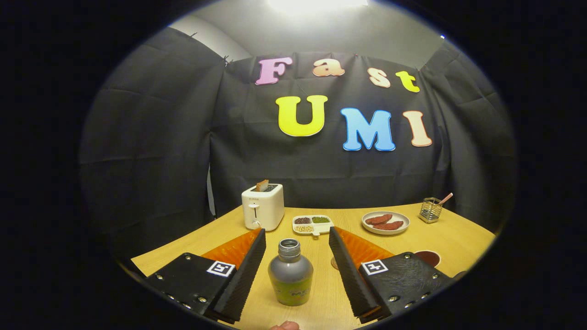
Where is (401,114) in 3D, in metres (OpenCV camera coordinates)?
(0.692, -0.429, 0.759)

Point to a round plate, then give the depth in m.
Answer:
(385, 222), 0.477 m

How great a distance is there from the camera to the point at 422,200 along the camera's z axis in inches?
28.94

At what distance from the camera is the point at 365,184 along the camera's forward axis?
2.597 feet

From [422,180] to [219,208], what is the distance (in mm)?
1389

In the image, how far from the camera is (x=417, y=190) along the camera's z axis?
743 mm

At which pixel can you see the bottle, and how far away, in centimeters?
[290, 272], 14.0 centimeters

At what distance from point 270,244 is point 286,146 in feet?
1.980

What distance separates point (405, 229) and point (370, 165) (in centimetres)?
48.0

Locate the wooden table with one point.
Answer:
(458, 236)

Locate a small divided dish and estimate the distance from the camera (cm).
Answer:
[312,224], 54.8 cm

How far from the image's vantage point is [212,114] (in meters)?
0.862

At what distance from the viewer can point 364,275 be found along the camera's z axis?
2.36 inches

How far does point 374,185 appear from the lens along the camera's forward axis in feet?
2.577

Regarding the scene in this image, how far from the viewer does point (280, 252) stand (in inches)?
6.05

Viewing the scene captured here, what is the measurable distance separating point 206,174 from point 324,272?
884 mm

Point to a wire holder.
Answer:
(430, 210)

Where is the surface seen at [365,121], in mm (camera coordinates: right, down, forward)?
(404, -339, 796)

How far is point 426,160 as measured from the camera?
2.402 ft

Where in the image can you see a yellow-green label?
(291,293)
